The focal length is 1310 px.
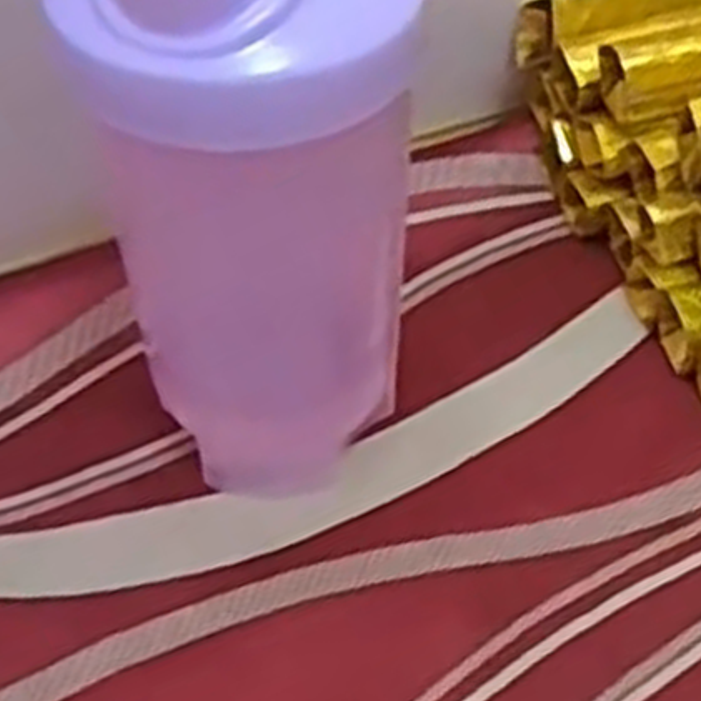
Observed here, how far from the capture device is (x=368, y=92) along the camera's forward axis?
0.288 m

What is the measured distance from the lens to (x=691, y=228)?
1.352ft

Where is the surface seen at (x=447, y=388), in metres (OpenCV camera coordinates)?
(0.031, 0.012, 0.412)

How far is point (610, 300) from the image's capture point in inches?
17.25

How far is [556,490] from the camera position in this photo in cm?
38.3

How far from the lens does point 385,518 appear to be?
1.244 ft

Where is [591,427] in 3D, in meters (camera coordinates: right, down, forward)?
(0.075, 0.024, 0.401)

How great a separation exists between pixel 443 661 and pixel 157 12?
17.9cm

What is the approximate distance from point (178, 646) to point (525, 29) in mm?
254

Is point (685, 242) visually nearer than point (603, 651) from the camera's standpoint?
No

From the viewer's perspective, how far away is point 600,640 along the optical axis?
34.9 centimetres

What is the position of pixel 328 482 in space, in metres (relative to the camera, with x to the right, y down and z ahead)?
(-0.006, 0.039, 0.387)

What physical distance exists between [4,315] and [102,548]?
0.096 metres

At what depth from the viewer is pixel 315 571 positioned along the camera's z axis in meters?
0.367

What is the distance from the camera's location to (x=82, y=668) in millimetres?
347

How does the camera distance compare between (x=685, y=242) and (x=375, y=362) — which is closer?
(x=375, y=362)

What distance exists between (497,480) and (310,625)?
7.4cm

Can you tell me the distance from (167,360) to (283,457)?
6.1cm

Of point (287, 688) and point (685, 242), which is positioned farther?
point (685, 242)

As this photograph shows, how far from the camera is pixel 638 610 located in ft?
1.166
